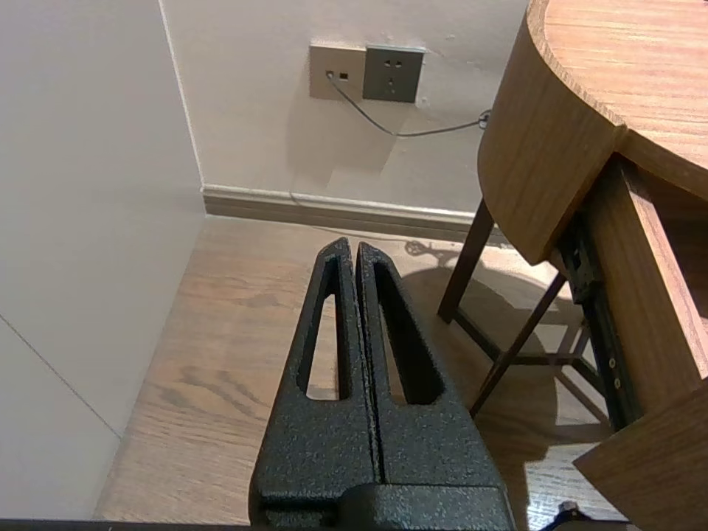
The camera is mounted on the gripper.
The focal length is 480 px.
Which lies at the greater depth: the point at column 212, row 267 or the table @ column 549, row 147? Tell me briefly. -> The point at column 212, row 267, it's more distant.
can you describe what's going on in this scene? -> a black two-finger gripper points down toward a wood-look floor in the corner of a room. on the right is a rounded wooden table with dark legs and a drawer pulled out, and on the pale wall behind are two outlet plates with a thin cable running from one of them.
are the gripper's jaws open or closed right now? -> they're closed, or very nearly, with the two black fingers side by side.
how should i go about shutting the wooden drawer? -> push its front straight in along the slide rail, gently and evenly, keeping fingers clear of the gap.
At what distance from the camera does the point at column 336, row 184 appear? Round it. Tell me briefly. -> 87 cm, roughly.
